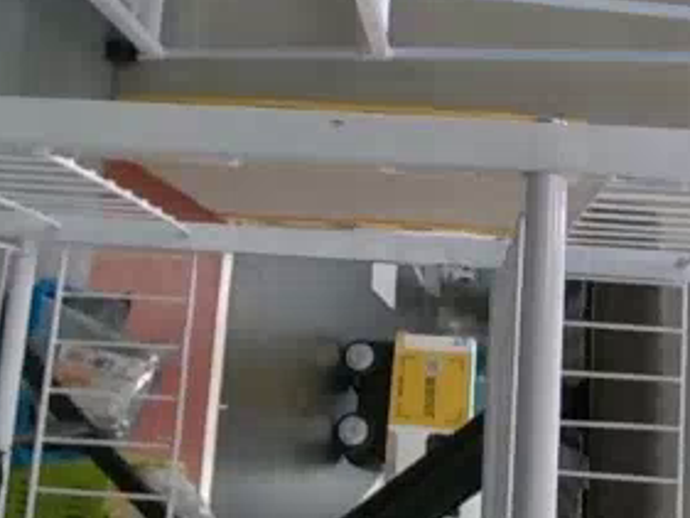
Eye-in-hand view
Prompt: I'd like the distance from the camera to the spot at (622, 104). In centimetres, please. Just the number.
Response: 154.2

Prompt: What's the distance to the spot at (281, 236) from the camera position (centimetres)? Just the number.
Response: 54.7

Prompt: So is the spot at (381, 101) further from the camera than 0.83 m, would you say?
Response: Yep

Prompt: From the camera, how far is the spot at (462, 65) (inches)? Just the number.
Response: 62.5

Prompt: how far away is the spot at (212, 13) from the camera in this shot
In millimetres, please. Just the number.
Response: 1667

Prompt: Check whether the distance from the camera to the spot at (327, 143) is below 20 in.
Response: Yep

